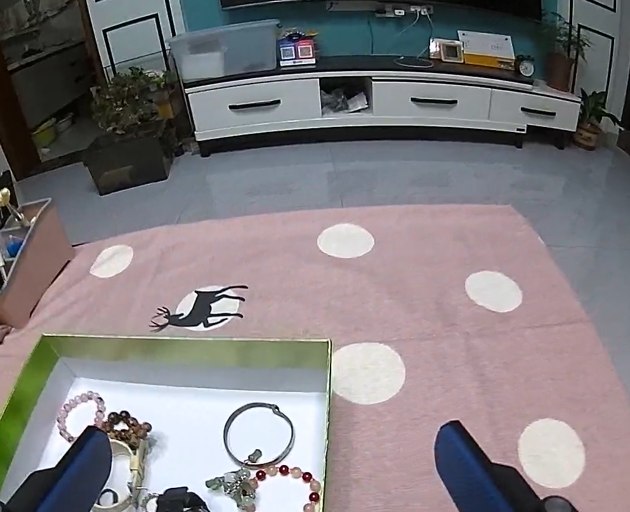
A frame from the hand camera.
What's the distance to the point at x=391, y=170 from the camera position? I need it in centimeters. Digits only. 162.1
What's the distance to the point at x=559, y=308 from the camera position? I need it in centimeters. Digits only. 39.4
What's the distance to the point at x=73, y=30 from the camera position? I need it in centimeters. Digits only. 284.0
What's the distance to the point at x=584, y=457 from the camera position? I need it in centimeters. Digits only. 25.3
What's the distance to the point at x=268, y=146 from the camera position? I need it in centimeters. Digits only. 187.5
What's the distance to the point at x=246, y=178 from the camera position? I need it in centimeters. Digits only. 163.1
